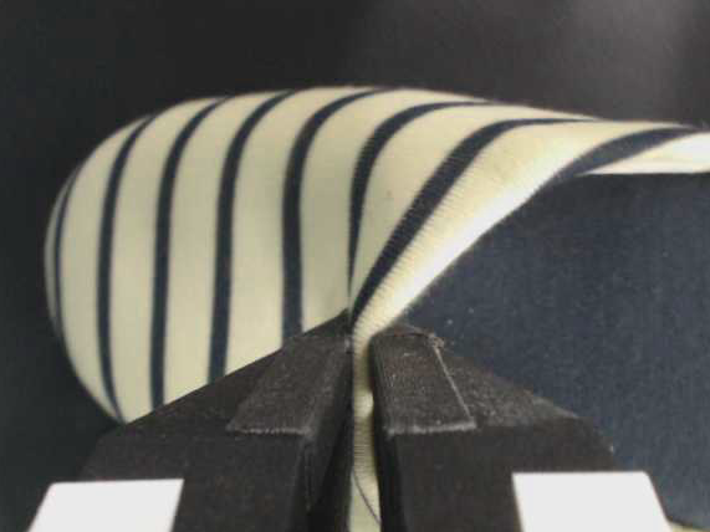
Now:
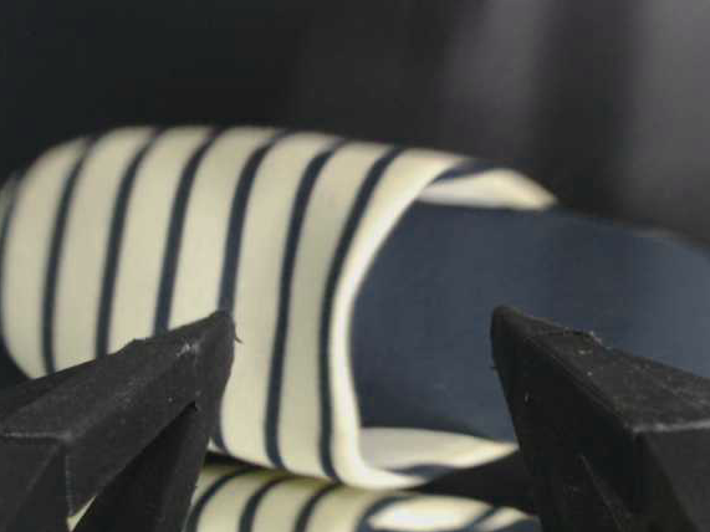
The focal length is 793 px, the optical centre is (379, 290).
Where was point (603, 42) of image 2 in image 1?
out of view
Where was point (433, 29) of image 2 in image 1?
out of view
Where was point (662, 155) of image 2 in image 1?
out of view
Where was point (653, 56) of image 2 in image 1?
out of view
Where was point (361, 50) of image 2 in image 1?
out of view
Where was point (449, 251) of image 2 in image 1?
[592, 243]
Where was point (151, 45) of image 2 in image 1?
out of view
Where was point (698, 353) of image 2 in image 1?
out of view
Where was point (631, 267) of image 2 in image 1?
out of view
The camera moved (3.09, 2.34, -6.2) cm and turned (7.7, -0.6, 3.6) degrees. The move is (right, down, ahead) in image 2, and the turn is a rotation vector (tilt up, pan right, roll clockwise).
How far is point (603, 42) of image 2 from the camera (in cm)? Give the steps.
Same point in image 1: out of view, so can't triangulate
Estimated depth ~ 27.3 cm
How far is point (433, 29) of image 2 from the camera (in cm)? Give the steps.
Same point in image 1: out of view, so can't triangulate
Estimated depth ~ 27.5 cm
